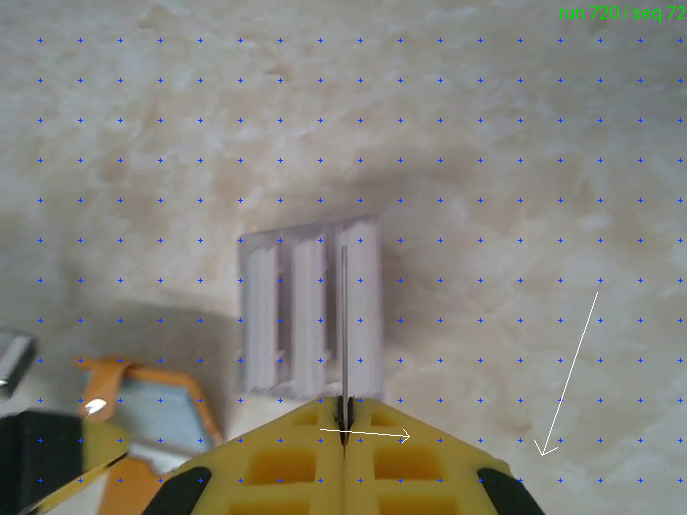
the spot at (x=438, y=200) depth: 0.284 metres
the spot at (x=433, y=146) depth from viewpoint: 0.290 metres
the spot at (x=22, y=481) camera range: 0.253 metres
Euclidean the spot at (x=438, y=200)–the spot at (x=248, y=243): 0.130 metres
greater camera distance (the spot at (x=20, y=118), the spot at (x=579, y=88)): The spot at (x=20, y=118)
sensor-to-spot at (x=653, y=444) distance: 0.228 metres
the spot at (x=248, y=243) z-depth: 0.278 metres
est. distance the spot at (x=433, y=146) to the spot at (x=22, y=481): 0.335 metres
